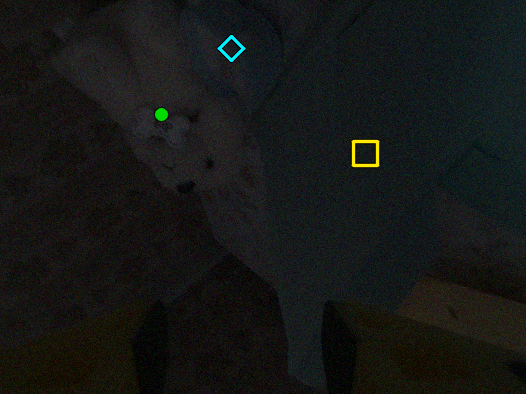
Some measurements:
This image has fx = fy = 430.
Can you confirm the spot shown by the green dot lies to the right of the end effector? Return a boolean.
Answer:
false
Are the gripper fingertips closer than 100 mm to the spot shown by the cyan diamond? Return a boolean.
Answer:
false
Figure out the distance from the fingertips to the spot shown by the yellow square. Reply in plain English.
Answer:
Straight-line range from the fingertips to the spot shown by the yellow square: 100 mm.
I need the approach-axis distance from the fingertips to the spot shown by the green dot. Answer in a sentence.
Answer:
The axial distance from the jaws to the spot shown by the green dot is 330 mm.
